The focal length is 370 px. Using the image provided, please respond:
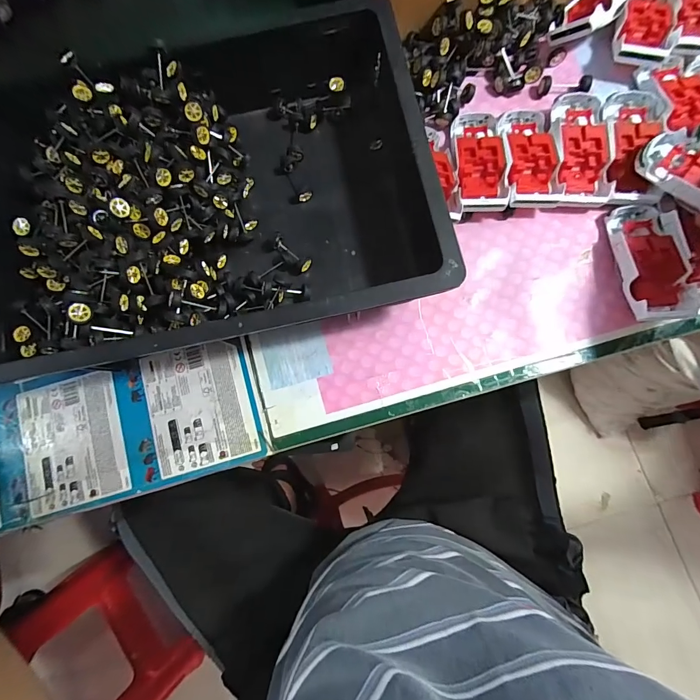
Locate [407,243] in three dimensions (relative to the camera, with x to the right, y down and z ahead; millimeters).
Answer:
(62, -118, 403)

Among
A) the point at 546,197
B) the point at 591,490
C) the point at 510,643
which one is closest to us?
the point at 510,643

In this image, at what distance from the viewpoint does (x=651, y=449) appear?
1045mm

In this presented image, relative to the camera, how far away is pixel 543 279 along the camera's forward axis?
41.0 centimetres

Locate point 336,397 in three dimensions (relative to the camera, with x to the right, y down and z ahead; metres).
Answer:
(-0.015, 0.050, 0.393)

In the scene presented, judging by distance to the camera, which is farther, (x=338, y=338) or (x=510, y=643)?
(x=338, y=338)

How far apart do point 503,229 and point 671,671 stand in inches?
46.41

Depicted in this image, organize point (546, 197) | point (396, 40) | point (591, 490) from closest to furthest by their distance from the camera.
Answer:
point (396, 40)
point (546, 197)
point (591, 490)

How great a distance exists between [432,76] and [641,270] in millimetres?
307

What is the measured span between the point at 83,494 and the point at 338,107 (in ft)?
1.69

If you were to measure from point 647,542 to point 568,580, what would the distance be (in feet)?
2.68

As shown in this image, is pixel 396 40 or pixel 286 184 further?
pixel 286 184

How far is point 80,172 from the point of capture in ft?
1.17

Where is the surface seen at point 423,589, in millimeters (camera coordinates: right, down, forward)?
(63, 207, 325)

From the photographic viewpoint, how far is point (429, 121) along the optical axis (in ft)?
1.43

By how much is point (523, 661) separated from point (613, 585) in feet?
3.30

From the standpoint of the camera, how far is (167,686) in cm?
83.0

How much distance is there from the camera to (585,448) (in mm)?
1057

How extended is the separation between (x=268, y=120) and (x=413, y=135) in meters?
0.21

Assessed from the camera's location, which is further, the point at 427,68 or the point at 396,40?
the point at 427,68

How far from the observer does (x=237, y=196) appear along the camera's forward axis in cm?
38.9

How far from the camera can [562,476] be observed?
105.5 cm

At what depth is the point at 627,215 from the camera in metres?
0.41
